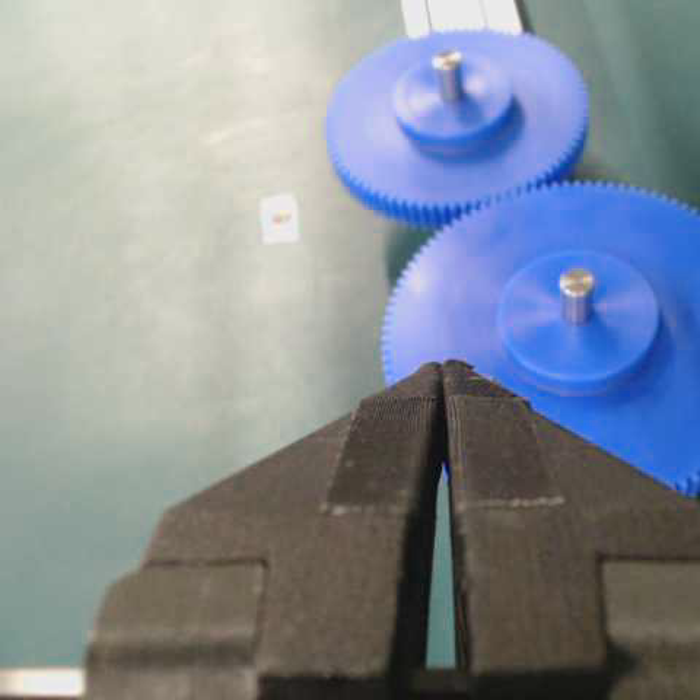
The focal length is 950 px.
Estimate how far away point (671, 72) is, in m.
0.512
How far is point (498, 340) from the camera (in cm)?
36.6
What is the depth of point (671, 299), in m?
0.368
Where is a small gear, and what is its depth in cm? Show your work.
Position in the image: (448, 123)
Endpoints: (334, 167), (577, 70)
Apparent span = sqrt((577 - 334)^2 + (167 - 70)^2) = 262 px
True span: about 12.3 cm
Depth = focal length * true span / apparent span = 950 * 12.3 / 262 = 44.6 cm
